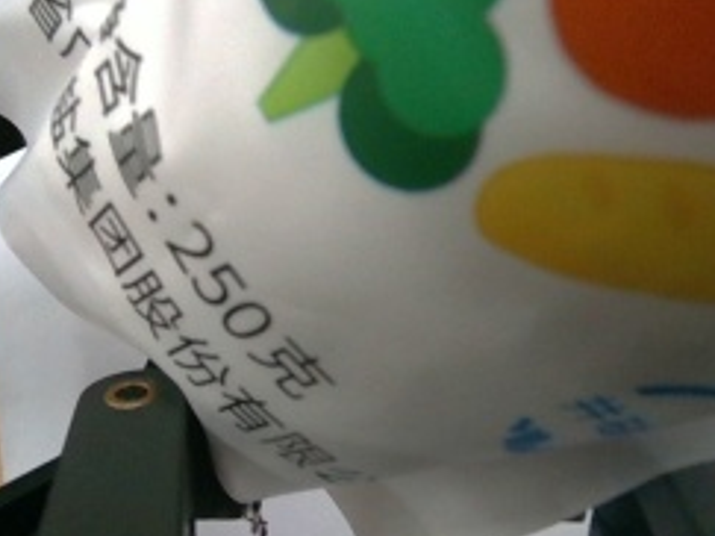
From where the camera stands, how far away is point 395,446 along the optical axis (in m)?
0.06

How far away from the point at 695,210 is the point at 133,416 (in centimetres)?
6.2

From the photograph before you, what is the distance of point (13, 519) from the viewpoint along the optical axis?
0.07 m

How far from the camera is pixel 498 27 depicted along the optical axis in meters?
0.04

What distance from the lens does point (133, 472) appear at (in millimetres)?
66

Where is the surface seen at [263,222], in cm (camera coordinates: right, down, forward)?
(-0.8, -0.4, 5.1)

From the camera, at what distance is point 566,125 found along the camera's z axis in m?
0.04

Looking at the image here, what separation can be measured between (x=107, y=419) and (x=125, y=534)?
0.061 ft

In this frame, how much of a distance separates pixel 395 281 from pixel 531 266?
0.01m

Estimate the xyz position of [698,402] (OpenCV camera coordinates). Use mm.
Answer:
(25, 10, 50)

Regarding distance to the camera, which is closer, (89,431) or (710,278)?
(710,278)

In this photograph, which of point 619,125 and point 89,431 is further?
point 89,431

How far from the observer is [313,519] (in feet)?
0.49

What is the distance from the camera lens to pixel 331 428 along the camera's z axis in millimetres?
64

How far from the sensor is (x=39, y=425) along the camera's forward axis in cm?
19.4

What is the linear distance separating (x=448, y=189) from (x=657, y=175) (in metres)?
0.01

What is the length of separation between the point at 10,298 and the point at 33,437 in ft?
0.26

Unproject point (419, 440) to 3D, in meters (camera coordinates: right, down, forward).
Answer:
(0.006, 0.016, 0.062)

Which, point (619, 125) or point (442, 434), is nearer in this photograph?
point (619, 125)

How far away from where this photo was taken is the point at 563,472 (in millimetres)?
66
